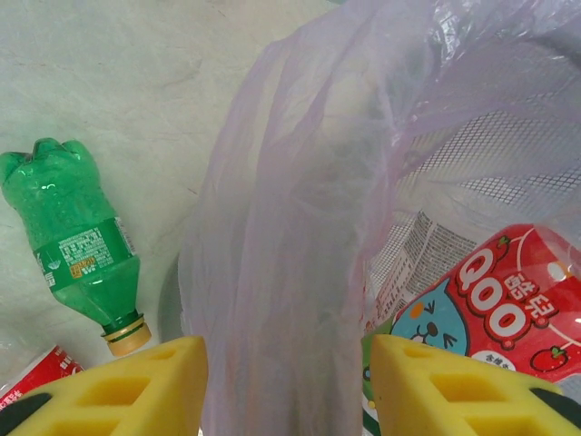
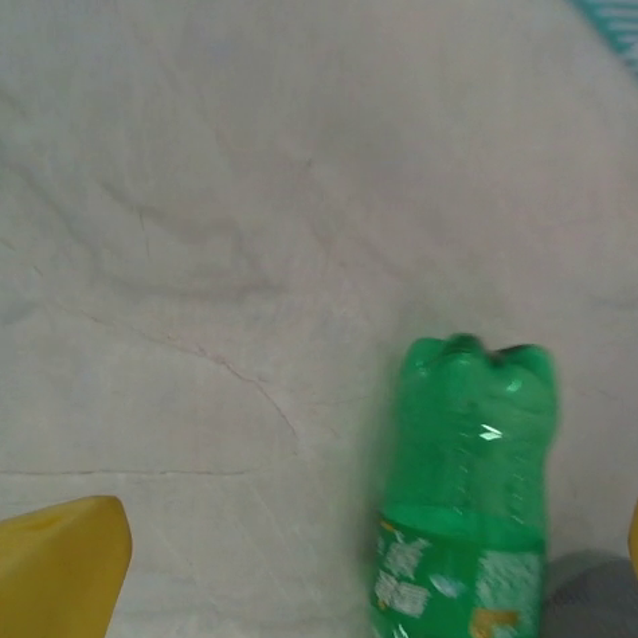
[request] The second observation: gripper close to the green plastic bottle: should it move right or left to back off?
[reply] left
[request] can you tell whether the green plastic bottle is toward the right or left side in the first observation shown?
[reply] left
